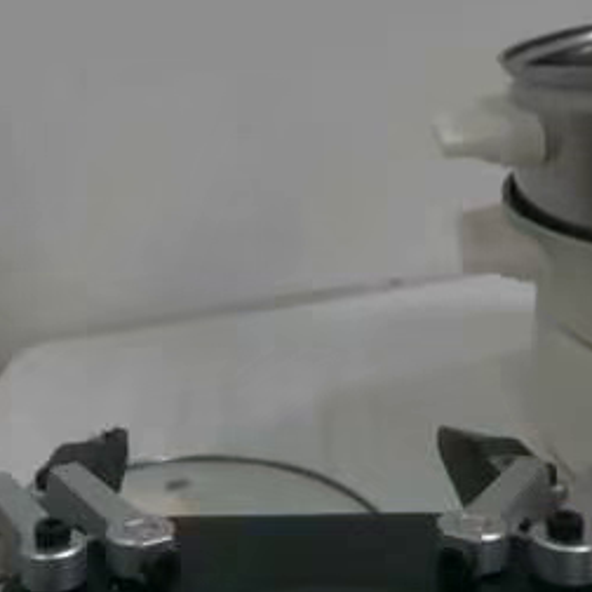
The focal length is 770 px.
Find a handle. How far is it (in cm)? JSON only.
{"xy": [489, 132], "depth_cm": 35.4}
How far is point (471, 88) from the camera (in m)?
0.660
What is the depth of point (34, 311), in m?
0.744
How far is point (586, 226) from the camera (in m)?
0.329
